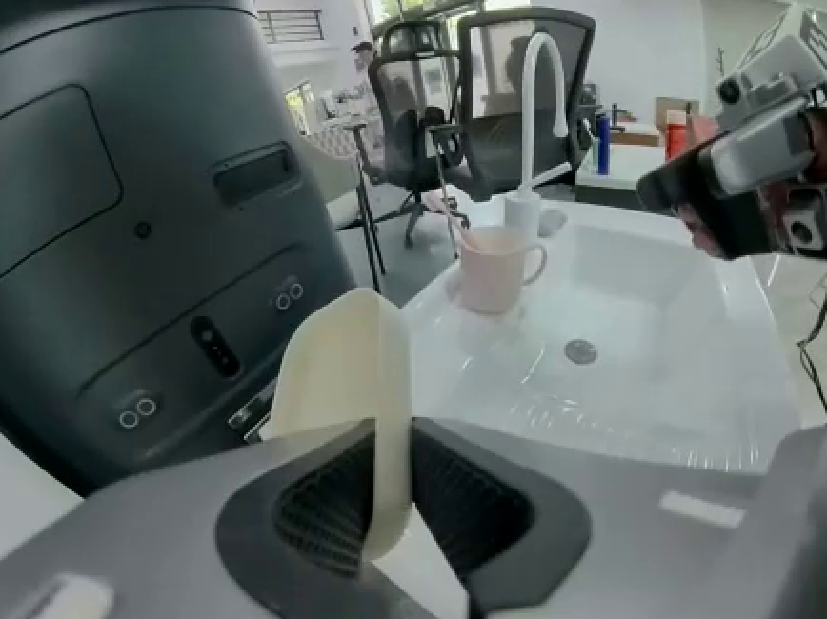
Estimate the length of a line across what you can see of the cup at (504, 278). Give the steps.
True size ~ 11.1 cm
Endpoints: (504, 227), (504, 311)
Size in pixels = 311 - 227 = 84 px
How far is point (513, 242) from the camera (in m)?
0.350
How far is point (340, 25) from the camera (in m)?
4.907
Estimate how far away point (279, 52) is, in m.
4.457
